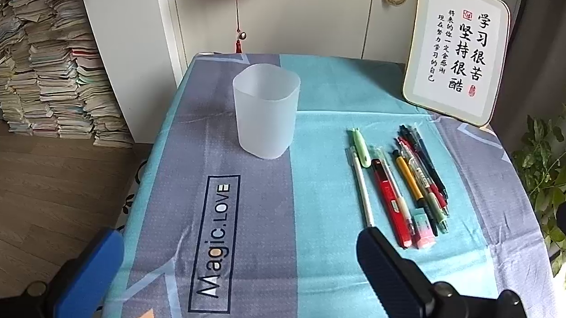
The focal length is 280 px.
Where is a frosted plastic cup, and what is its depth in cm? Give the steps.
Pixel: (265, 90)
Edge pixels: (257, 156), (268, 64)
Apparent size = √((268 − 257)² + (156 − 64)²) = 93 px
Physical size ≈ 11.5 cm
Depth = focal length × physical size ÷ apparent size = 280 × 11.5 ÷ 93 = 34.6 cm
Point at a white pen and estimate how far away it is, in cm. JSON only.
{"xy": [351, 151], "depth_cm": 35.2}
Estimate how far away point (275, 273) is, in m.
0.252
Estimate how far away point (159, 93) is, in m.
0.836
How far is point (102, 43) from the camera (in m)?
0.710
